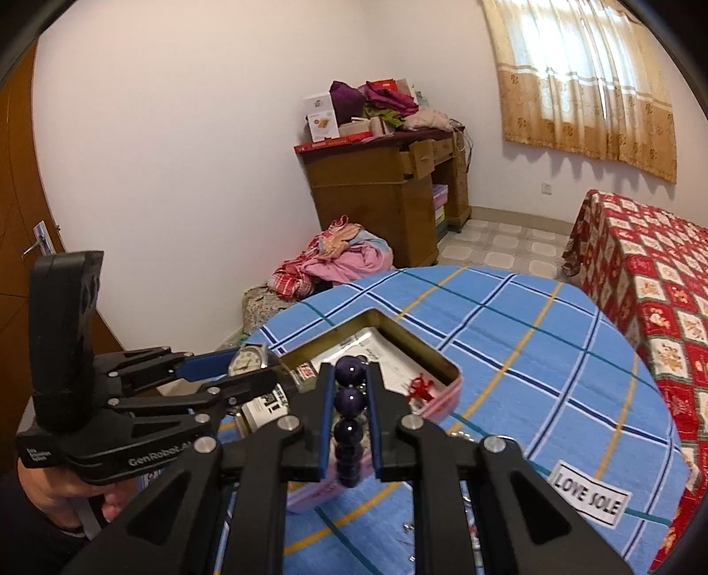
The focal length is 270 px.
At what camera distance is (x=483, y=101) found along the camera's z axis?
1366 mm

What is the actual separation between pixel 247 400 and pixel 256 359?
0.036m

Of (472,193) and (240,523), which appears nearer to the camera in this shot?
(240,523)

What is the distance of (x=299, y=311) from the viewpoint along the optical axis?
40.7 centimetres

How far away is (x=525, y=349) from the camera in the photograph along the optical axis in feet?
0.843

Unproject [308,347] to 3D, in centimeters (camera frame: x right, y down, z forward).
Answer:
(-4.1, 5.2, 30.0)

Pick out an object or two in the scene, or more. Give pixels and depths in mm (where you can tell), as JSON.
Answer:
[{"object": "dark purple bead bracelet", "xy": [349, 400]}, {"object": "watch", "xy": [248, 359], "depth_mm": 179}]

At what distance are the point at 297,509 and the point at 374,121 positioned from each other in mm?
1403

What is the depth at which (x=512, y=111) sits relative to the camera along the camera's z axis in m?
1.250

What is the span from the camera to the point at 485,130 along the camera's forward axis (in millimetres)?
1515

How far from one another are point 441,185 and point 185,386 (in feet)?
6.064

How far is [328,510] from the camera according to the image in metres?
0.180

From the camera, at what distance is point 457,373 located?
0.737ft

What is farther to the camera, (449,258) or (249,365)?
(449,258)

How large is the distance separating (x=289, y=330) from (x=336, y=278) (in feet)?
2.789

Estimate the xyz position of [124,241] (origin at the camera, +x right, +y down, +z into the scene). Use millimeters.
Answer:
(-831, -227, 746)

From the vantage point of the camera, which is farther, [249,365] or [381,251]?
[381,251]

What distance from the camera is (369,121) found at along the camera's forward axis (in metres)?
1.122
